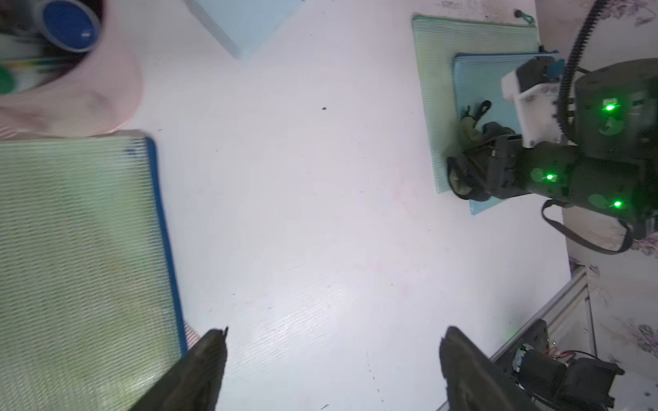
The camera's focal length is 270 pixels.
**Could you estimate how far pixel (x=341, y=208) is from the camera? No need to be exact.**
around 0.32 meters

**How much distance separates the camera from the pink pen cup seen at (x=121, y=75)? No need to be exact.**
around 0.17 meters

**Looking at this photo, what's the depth of the stacked document bags seen at (x=476, y=75)? No need to be exact.**
around 0.41 meters

**For pixel (x=503, y=173) and pixel (x=68, y=106), whose distance to the camera is larger?**
pixel (x=503, y=173)

**What's the as-the-crow-flies distance from the pink pen cup seen at (x=121, y=75) to the stacked document bags seen at (x=476, y=75)? No need to be exact.**
around 0.45 meters

**Depth of pixel (x=156, y=247) from the viewer? No need to be exact.**
around 0.24 meters

